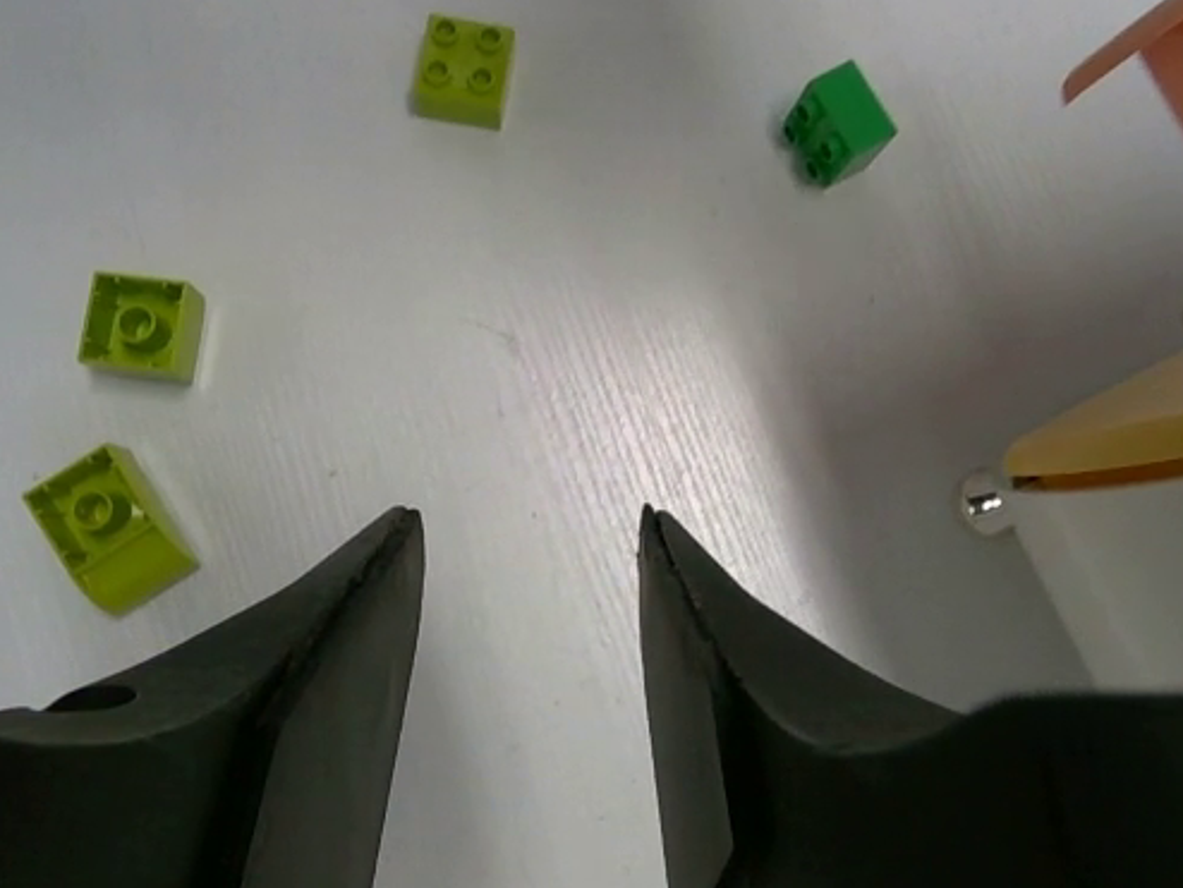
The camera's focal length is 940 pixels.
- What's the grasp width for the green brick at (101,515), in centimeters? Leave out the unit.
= 3.5
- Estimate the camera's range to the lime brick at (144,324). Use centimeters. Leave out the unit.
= 32.1
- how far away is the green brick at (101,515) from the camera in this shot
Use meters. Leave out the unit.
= 0.307
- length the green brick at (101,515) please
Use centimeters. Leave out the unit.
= 5.0
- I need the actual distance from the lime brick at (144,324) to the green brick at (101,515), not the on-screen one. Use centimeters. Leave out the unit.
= 6.7
